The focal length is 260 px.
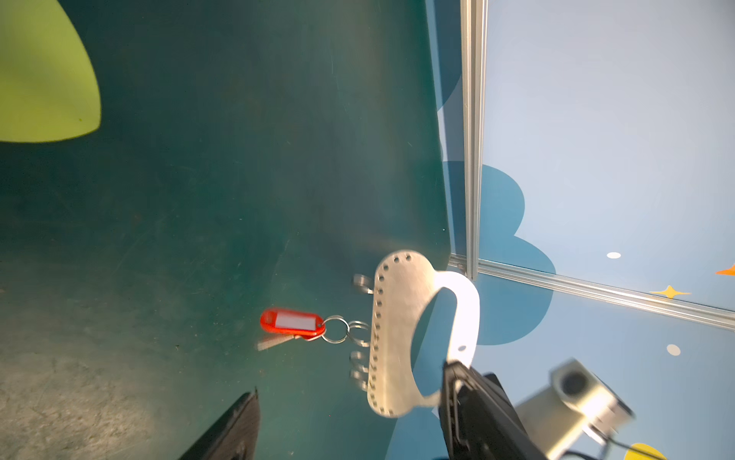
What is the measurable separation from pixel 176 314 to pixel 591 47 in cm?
56.9

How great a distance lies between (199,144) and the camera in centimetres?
16.4

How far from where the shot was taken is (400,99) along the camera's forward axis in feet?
1.231

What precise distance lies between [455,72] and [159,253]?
0.491 m

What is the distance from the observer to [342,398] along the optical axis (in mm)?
409

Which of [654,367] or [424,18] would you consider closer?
[424,18]

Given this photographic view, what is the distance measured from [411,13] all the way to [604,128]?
1.181 feet

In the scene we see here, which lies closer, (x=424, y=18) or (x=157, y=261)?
(x=157, y=261)

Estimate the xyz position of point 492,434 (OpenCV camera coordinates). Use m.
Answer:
(0.037, 0.047, 0.073)

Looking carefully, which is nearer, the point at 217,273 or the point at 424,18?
the point at 217,273

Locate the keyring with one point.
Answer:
[295, 323]

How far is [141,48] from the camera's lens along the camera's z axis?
5.24 inches

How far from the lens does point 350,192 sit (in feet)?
1.034

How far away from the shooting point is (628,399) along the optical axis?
0.644 meters

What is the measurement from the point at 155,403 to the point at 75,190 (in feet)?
0.431

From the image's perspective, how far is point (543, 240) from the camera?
0.687m

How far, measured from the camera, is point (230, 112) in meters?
0.177

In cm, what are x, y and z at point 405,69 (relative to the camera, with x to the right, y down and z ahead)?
(6.4, -24.9, 37.2)
